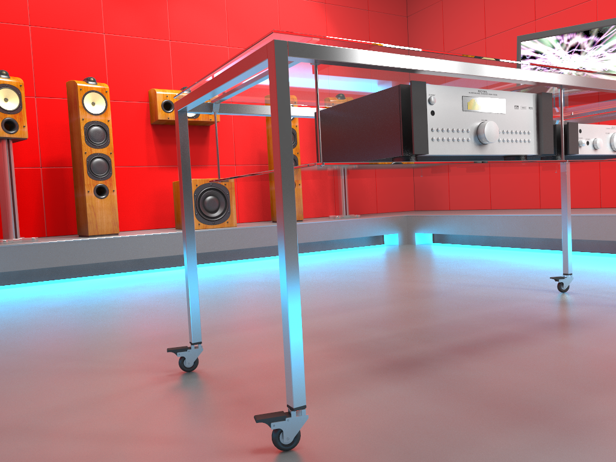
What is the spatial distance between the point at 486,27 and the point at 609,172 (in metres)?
1.69

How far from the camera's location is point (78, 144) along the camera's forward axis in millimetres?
3485

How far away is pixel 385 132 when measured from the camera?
1110mm

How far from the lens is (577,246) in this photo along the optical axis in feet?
11.2

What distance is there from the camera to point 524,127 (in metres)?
1.22

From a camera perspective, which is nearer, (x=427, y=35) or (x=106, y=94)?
(x=106, y=94)

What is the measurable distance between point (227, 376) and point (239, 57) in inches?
29.4

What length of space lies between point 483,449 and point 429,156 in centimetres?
58

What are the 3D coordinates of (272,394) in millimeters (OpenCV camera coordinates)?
(-76, 356, 1157)

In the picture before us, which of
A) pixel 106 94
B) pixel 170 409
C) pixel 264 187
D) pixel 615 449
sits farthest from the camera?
pixel 264 187

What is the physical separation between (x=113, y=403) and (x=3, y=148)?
271 centimetres

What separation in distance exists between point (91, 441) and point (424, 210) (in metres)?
4.79

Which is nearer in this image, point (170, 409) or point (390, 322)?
point (170, 409)

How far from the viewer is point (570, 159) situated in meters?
1.52

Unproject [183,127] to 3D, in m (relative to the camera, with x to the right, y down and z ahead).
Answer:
(-0.31, -0.25, 1.31)

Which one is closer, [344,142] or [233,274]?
[344,142]

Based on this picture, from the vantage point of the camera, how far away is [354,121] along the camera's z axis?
47.3 inches

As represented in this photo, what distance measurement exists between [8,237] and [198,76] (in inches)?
77.0

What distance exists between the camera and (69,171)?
392 centimetres

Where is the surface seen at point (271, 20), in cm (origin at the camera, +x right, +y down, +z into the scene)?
(-33, -186, 472)

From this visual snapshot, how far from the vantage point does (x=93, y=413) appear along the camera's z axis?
43.5 inches

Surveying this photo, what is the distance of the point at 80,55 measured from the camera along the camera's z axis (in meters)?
3.94

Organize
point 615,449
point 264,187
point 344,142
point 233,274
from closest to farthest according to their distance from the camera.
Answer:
point 615,449 → point 344,142 → point 233,274 → point 264,187
